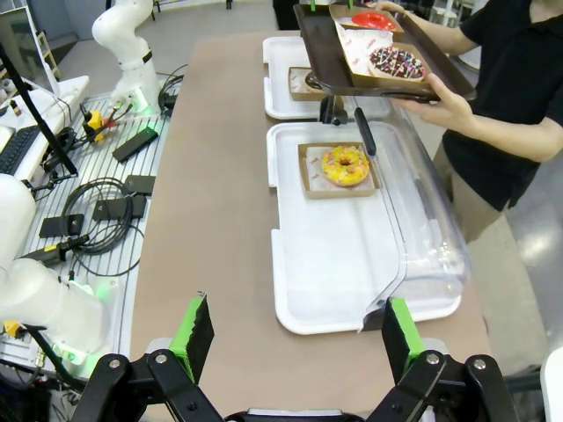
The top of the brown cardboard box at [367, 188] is 0.025 metres above the table.
